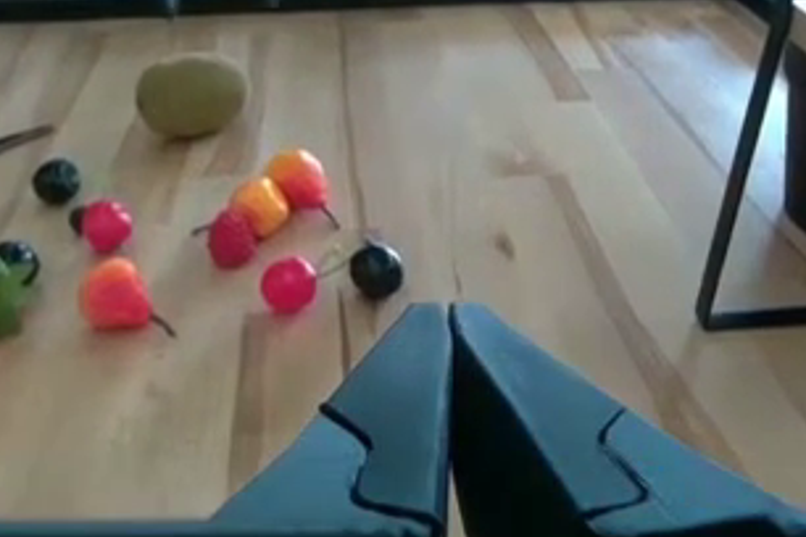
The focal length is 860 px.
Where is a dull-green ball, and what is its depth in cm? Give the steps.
Location: (190, 96)
Edge pixels: (139, 105), (248, 87)
Span in the image = √((248 − 139)² + (105 − 87)²) = 110 px
True span ≈ 6.7 cm
Distance = focal length × true span / span in the image = 860 × 6.7 / 110 = 52.4 cm
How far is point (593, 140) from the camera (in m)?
0.528
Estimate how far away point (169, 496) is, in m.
0.301
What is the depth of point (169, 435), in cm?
32.6
